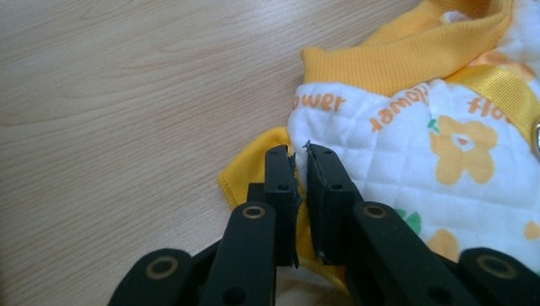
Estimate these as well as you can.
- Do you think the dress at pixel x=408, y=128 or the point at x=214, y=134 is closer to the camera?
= dress at pixel x=408, y=128
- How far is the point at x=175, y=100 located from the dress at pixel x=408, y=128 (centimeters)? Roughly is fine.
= 10
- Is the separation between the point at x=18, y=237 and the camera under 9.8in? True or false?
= True.
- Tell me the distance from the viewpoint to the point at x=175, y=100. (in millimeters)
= 133
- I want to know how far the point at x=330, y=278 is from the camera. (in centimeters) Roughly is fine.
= 8
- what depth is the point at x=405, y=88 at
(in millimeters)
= 115
